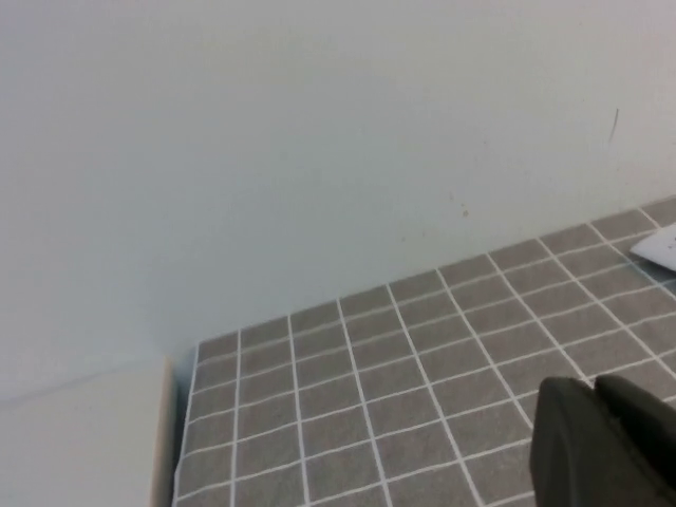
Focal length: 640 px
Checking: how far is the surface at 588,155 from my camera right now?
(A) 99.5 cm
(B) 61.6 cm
B
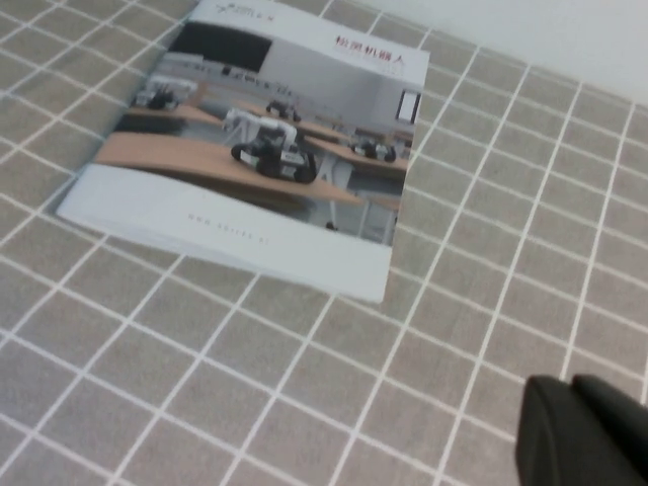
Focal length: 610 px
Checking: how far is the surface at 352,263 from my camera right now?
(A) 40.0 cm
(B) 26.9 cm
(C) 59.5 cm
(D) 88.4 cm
A
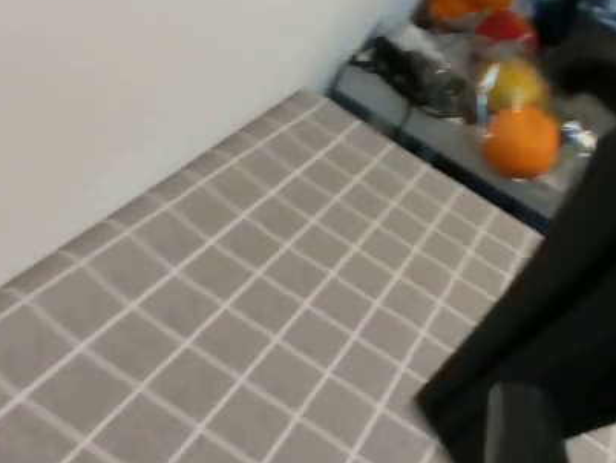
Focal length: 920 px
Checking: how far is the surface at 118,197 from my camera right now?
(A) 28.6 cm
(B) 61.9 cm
B
